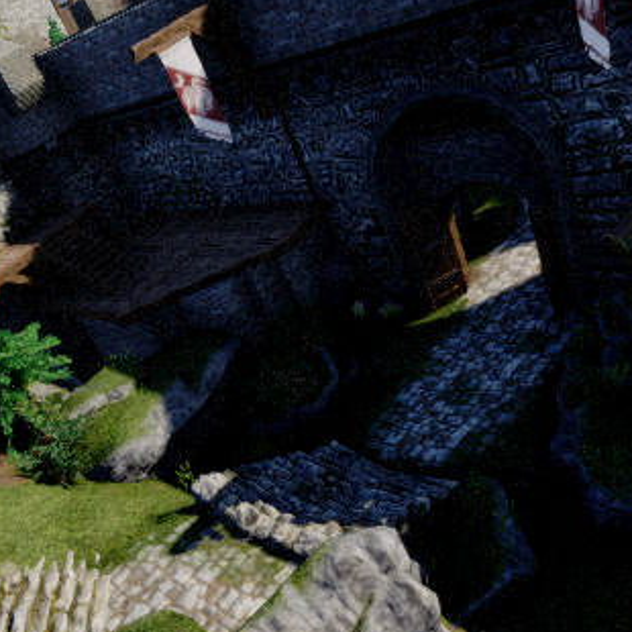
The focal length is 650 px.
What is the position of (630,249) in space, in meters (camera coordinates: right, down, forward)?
(5.66, -1.19, 12.81)

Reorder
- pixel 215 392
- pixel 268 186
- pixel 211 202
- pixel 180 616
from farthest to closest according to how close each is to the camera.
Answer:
pixel 211 202 → pixel 268 186 → pixel 215 392 → pixel 180 616

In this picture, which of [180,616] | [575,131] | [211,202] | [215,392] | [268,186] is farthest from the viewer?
[211,202]

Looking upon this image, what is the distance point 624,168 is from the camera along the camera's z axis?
1512 cm

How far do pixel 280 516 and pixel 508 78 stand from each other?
10.7m

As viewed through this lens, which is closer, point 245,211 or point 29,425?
point 29,425

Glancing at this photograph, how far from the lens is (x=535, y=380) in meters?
16.3

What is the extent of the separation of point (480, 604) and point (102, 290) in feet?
49.8

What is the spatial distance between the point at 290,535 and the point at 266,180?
13.0 meters

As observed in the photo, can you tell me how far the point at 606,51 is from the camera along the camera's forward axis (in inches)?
449

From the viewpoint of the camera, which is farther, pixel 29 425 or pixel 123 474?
pixel 29 425

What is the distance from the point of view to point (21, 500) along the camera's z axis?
1300cm

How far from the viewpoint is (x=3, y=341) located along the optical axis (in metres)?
14.4

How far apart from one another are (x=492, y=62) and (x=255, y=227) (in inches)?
334

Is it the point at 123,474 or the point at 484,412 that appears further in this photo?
the point at 484,412

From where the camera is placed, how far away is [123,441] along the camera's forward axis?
14807 millimetres

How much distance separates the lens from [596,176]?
15.6 meters

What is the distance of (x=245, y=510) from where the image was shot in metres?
12.3

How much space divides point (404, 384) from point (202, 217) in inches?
402

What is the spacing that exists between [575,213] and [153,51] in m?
10.7

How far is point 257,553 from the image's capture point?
11592mm

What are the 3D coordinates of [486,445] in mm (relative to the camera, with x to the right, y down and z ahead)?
(3617, 2864, 14794)

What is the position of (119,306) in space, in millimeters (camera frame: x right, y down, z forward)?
(-6188, -275, 19615)
